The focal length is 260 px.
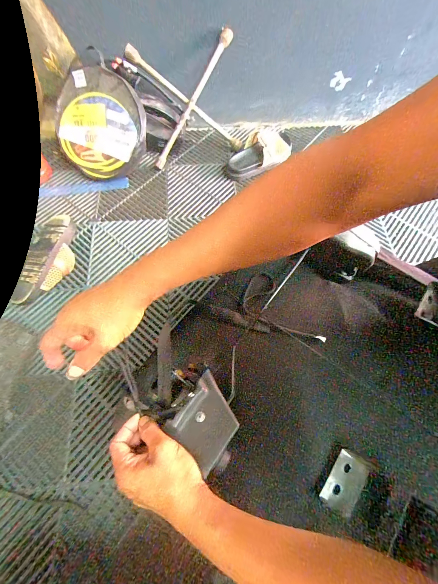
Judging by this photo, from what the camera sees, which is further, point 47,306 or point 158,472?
point 47,306

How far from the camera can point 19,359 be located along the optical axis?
517mm

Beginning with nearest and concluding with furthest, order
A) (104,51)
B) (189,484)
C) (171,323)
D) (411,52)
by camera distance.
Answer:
1. (189,484)
2. (171,323)
3. (104,51)
4. (411,52)

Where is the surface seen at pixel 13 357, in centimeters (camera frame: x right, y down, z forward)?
(-41.5, 13.2, 51.6)

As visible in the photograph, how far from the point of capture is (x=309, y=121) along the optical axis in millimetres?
894

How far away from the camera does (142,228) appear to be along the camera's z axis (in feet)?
2.29

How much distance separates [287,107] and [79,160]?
704mm

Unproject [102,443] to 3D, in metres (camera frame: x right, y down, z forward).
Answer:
(-0.229, 0.298, 0.502)

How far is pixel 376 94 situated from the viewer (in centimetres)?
84.7

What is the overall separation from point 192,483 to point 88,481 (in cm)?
33.0

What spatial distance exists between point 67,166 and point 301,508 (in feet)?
3.24

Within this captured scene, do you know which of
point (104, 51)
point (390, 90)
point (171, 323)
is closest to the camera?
point (171, 323)

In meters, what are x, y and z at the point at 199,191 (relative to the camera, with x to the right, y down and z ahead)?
(-0.056, -0.292, 0.740)

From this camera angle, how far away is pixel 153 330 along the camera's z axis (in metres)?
0.40

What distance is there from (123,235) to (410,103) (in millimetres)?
634

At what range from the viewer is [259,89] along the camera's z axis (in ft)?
2.67

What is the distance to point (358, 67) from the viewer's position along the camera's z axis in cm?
75.2

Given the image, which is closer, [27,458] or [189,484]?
[189,484]

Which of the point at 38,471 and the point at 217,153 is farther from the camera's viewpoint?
the point at 217,153

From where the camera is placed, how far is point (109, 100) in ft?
2.17

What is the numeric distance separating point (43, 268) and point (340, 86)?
1002mm

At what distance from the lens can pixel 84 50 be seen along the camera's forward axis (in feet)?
2.09

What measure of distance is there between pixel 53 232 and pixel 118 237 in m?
0.15
